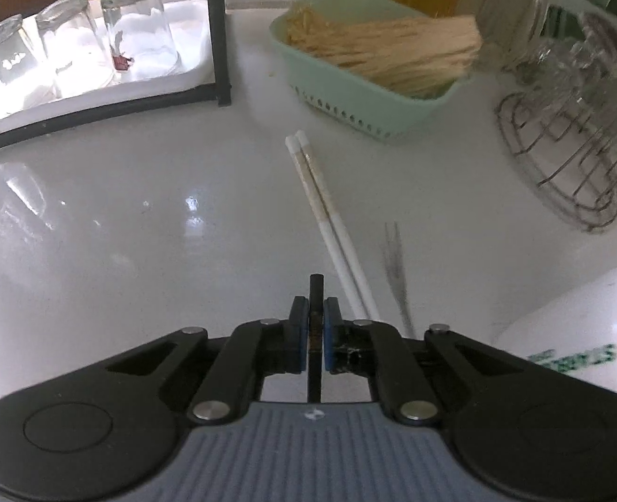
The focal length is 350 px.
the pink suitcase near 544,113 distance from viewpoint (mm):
Not in frame.
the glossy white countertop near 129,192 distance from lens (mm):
220
